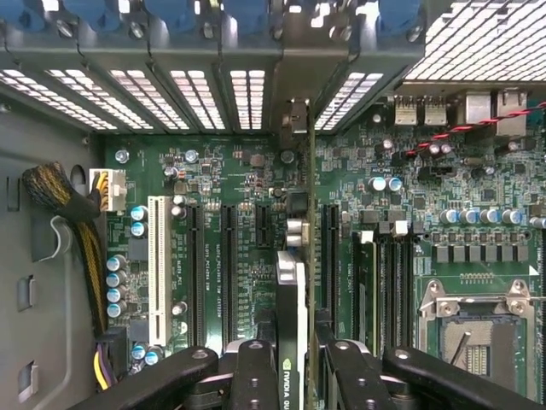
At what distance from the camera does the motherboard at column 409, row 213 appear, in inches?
approx. 8.3 inches

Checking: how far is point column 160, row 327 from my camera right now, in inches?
approx. 7.6 inches

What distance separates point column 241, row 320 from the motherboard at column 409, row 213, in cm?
approx. 12.5 centimeters

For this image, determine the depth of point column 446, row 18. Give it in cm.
approx. 11.7 centimeters

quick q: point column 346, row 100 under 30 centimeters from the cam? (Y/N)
Y

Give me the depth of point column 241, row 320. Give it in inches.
approx. 8.2 inches

